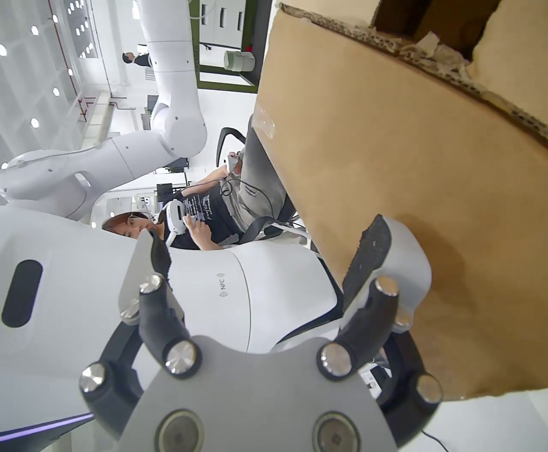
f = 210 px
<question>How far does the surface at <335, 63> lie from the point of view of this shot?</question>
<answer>Around 135mm.</answer>
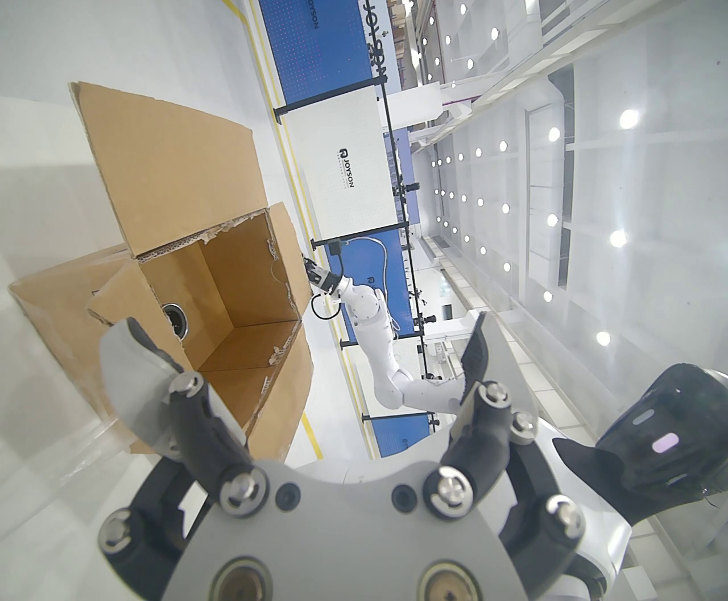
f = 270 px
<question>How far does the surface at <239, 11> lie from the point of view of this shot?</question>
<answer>Around 2212mm.</answer>
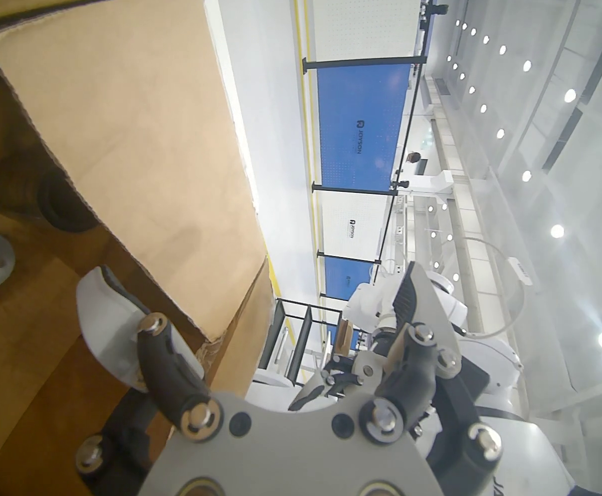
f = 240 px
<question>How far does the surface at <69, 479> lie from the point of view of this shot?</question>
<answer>Around 145mm.</answer>
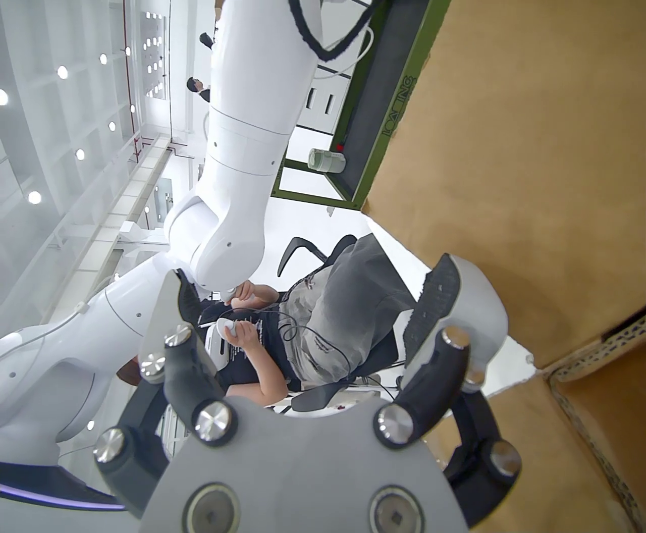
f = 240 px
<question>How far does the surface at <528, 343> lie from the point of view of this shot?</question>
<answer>Around 99mm.</answer>
